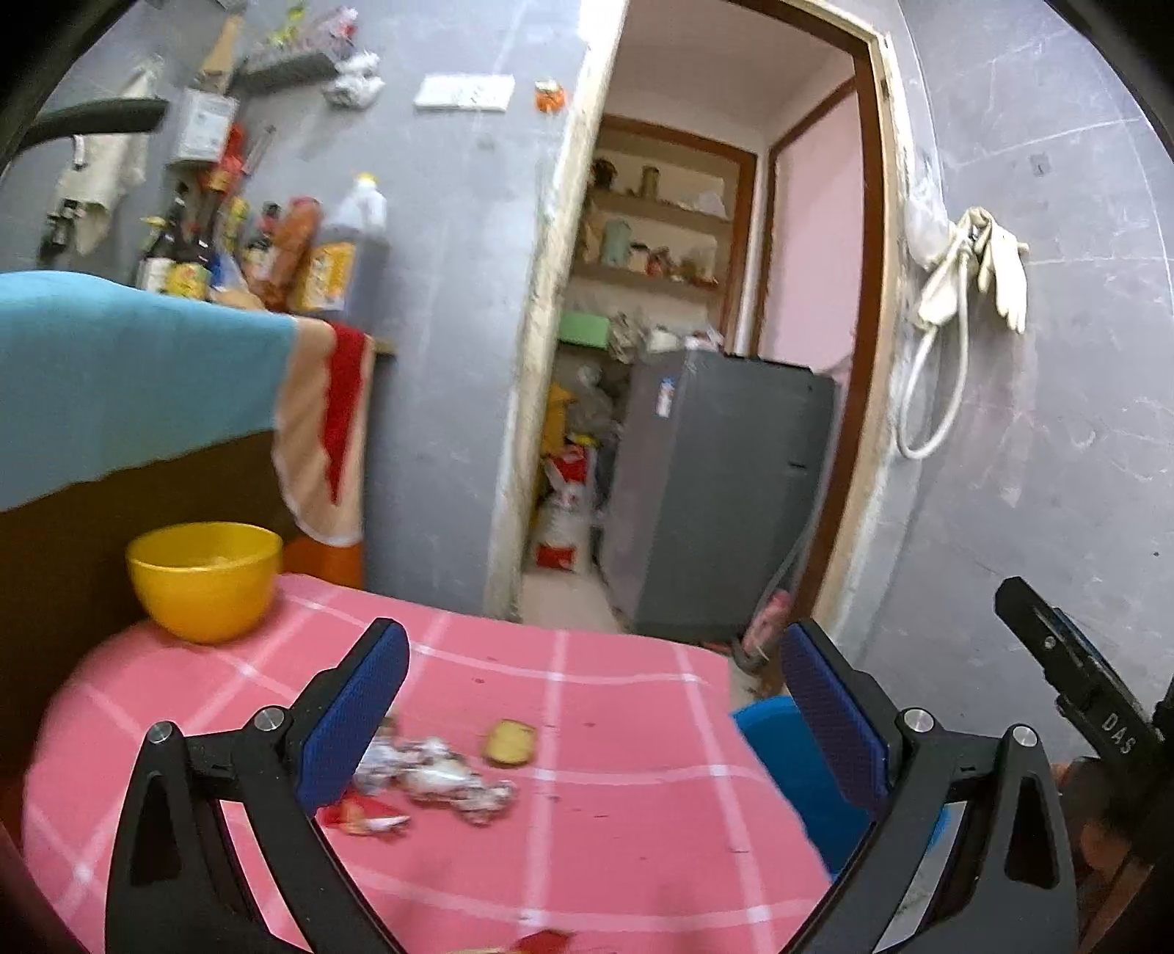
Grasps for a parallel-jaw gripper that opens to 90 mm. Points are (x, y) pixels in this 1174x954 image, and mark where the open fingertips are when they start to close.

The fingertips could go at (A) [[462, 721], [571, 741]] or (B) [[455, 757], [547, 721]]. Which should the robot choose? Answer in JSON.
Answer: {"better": "A", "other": "blocked"}

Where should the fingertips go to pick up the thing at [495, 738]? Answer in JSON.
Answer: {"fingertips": [[466, 725], [561, 739]]}

